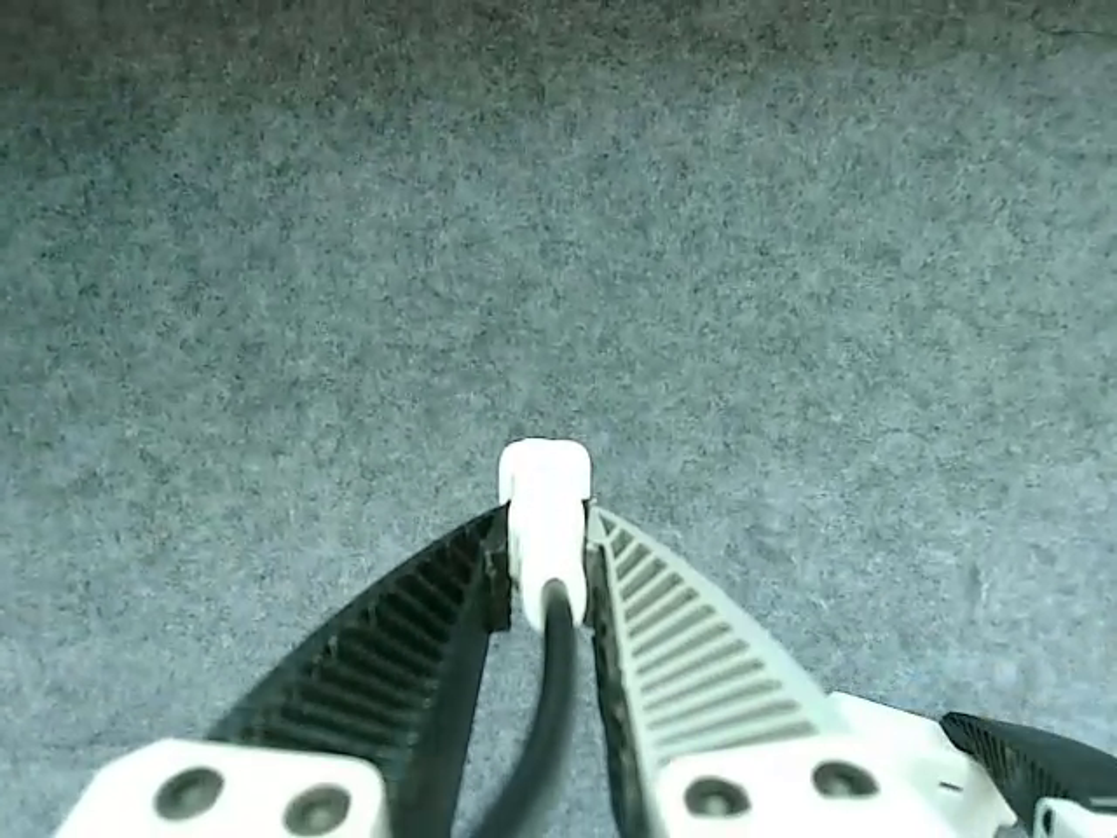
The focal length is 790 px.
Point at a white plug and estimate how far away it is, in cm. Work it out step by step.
Pixel: (545, 500)
Opposite edges: (508, 535), (585, 535)
Size in pixels = 585 - 508 = 77 px
Physical size ~ 1.2 cm
Depth = focal length * physical size / size in pixels = 790 * 1.2 / 77 = 12.3 cm
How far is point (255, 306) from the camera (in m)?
0.237
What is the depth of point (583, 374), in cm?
23.3
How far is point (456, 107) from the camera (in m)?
0.237
